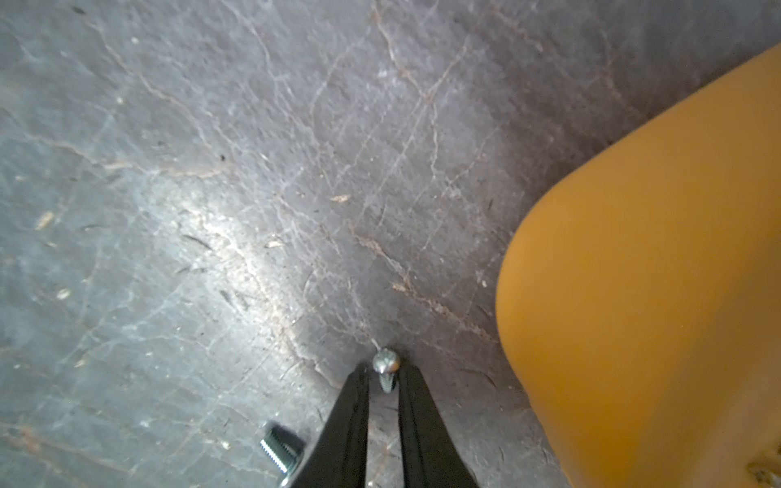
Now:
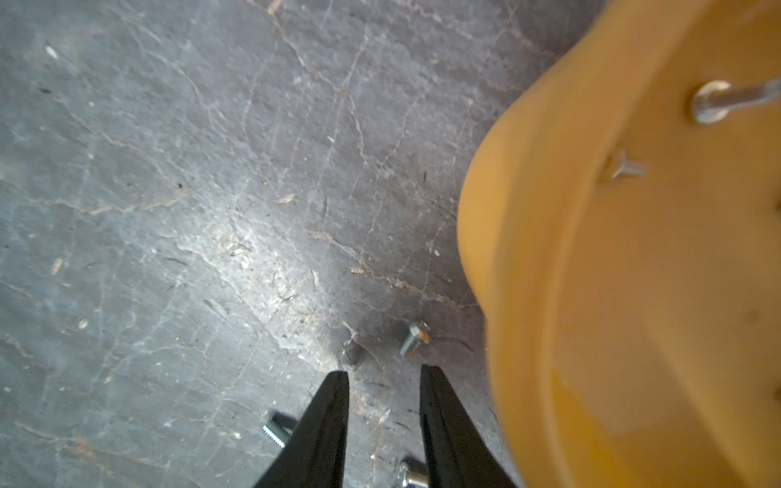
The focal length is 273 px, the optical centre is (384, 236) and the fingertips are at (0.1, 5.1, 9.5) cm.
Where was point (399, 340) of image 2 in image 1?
[426, 367]
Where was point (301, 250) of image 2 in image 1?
[344, 255]
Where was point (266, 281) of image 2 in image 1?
[297, 282]
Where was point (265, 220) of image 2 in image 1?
[312, 216]
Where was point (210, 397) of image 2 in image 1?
[203, 399]
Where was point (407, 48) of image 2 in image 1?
[503, 70]
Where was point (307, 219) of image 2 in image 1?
[358, 224]
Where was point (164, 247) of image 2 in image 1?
[187, 223]
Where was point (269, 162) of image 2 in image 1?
[332, 154]
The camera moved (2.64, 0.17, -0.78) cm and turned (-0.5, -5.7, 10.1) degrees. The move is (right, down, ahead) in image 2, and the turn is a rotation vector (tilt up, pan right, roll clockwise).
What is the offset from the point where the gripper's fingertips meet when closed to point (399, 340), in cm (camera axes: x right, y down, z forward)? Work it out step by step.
In image 1: (426, 367)
Lens distortion: small
Corrected for the turn = (426, 367) rotated by (0.5, 5.7, -10.1) degrees = (477, 355)
Parallax in x = 477 - 399 = 78 px
Pixels from centre = 477 - 384 = 93 px
Depth = (focal length × move right - pixels from centre × move ahead) / parallax = (273 × 2.64 - 93 × (-0.78)) / 78 = (720.72 - (-72.54)) / 78 = 793.26 / 78 = 10.2 cm
Right of the camera ≈ 0.6 cm
Down from the camera ≈ 3.6 cm
From the fingertips = (right, down, depth) - fingertips = (0.6, 3.6, 10.2) - (0.1, 5.1, 9.5) = (0.5, -1.5, 0.7) cm
Between the fingers? maybe
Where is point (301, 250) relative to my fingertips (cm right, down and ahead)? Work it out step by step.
In image 1: (344, 255)
Lens distortion: small
Corrected for the turn = (344, 255) rotated by (0.5, 5.7, -10.1) degrees = (375, 257)
Parallax in x = 375 - 301 = 74 px
Pixels from centre = 375 - 384 = -9 px
Depth = (focal length × move right - pixels from centre × move ahead) / parallax = (273 × 2.64 - (-9) × (-0.78)) / 74 = (720.72 - 7.02) / 74 = 713.7 / 74 = 9.6 cm
Right of the camera = (x - centre x) × depth / focal length = (301 - 384) × 9.6 / 273 = -2.9 cm
Down from the camera = (y - centre y) × depth / focal length = (250 - 236) × 9.6 / 273 = 0.5 cm
From the fingertips = (right, down, depth) - fingertips = (-2.9, 0.5, 9.6) - (0.1, 5.1, 9.5) = (-3.0, -4.6, 0.1) cm
Between the fingers? no
